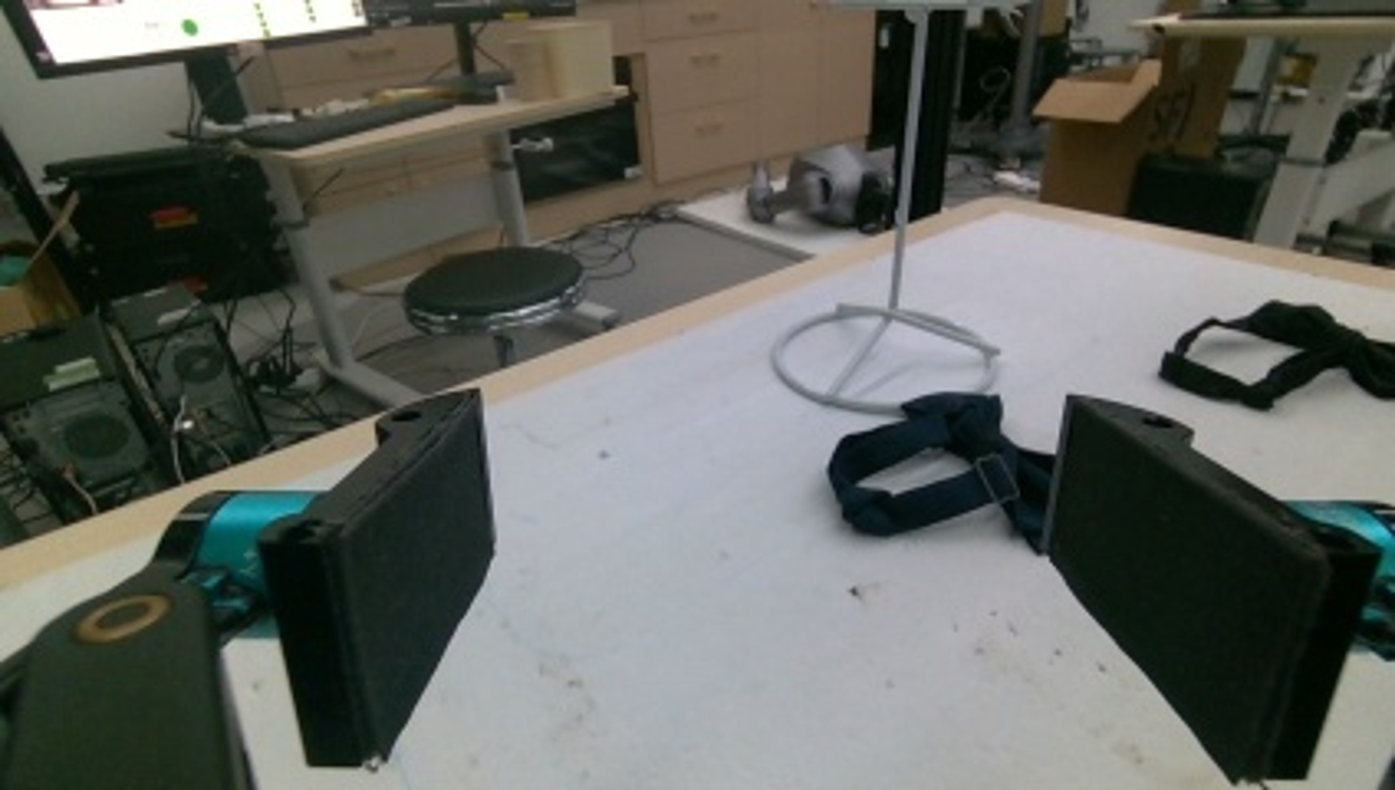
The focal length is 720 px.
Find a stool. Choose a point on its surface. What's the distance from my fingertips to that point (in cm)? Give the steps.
Where the fingertips would meet: at (763, 434), depth: about 11.2 cm
Stool: at (501, 288), depth: about 119.7 cm
Ahead = object depth - fingertip depth = 119.7 - 11.2 = 108.5 cm
Right of the fingertips: about -33.5 cm
Down from the fingertips: about -18.1 cm
Distance = sqrt(ahead^2 + right^2 + down^2) = sqrt(108.5^2 + (-33.5)^2 + (-18.1)^2) = 115.0 cm
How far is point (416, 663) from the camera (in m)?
0.076
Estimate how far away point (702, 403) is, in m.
0.414
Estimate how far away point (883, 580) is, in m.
0.285
